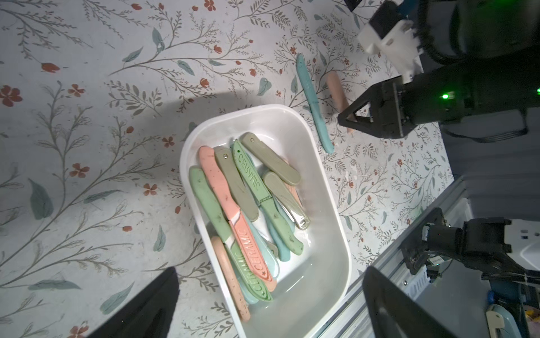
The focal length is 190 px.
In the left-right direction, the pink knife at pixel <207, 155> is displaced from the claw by 8cm left.
